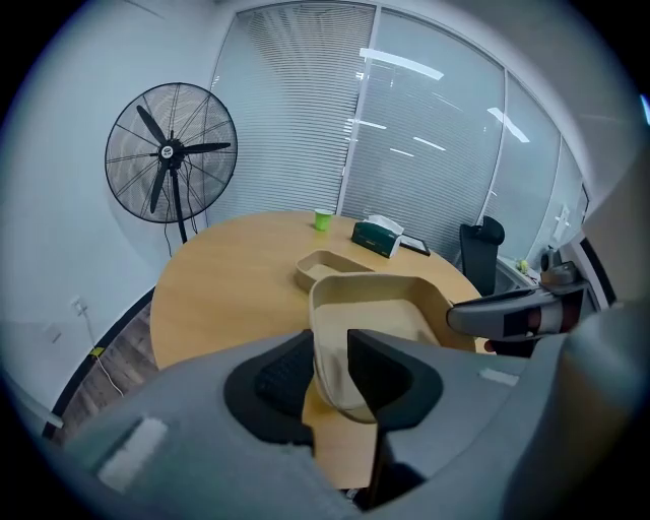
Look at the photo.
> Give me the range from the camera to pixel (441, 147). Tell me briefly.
The camera is separated from pixel (441, 147) by 28.3 inches.
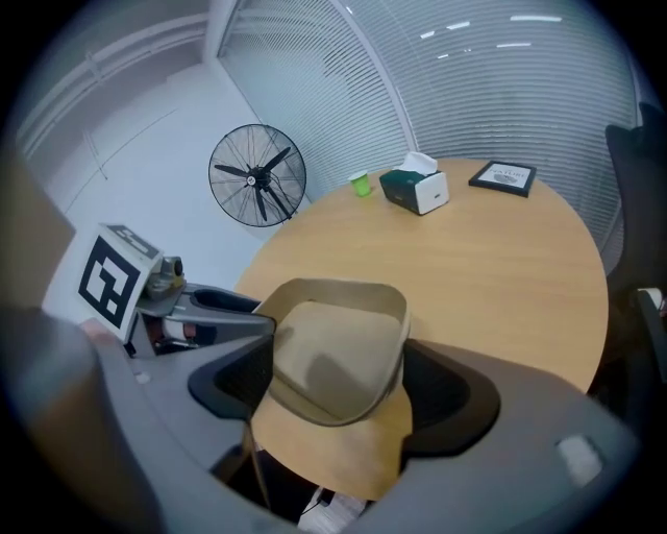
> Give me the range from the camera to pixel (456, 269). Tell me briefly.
The camera is separated from pixel (456, 269) by 7.5 inches.
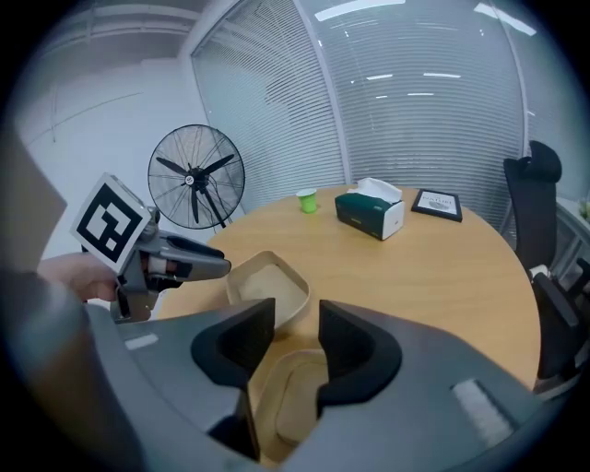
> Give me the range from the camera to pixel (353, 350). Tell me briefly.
The camera is separated from pixel (353, 350) by 2.3 inches.
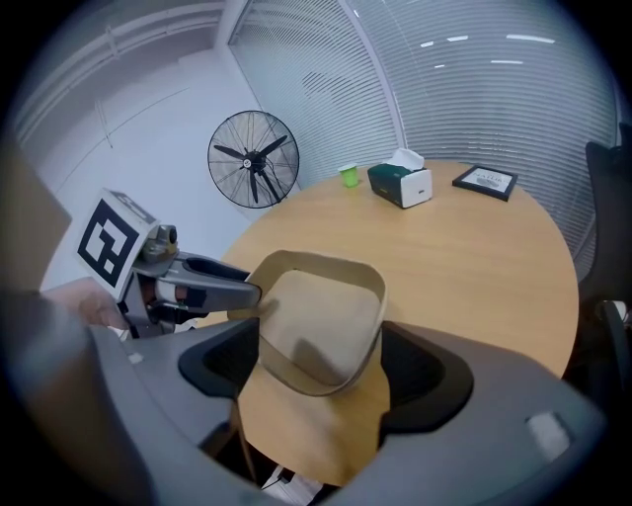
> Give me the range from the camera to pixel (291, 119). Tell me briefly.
The camera is separated from pixel (291, 119) by 36.9 inches.
